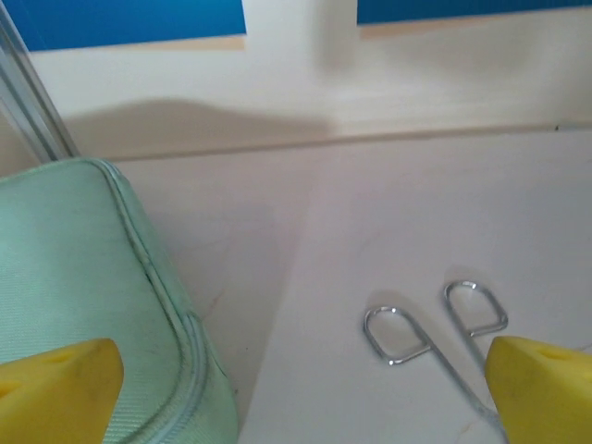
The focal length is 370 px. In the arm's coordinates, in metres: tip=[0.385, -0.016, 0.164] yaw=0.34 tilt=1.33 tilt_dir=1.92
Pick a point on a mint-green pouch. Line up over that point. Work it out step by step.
Mint-green pouch: at (73, 277)
Going straight down, the gripper lands: below the image
Error right in the image ≈ -0.128 m
Error up in the image ≈ 0.081 m
Image right, in the arm's axes = (cos(yaw), sin(yaw)) = (cos(0.34), sin(0.34)) = (0.943, 0.333)
Image up, in the arm's axes = (-sin(yaw), cos(yaw)) = (-0.333, 0.943)
Move = error right * image right + error up * image up = -0.128 * (0.943, 0.333) + 0.081 * (-0.333, 0.943) = (-0.148, 0.034) m
Target = tip + move = (0.385, -0.016) + (-0.148, 0.034) = (0.237, 0.018) m
Distance to move = sqrt((-0.148)^2 + 0.034^2) = 0.152 m
Already lined up (within 0.02 m)? 0.152 >= 0.02, so no
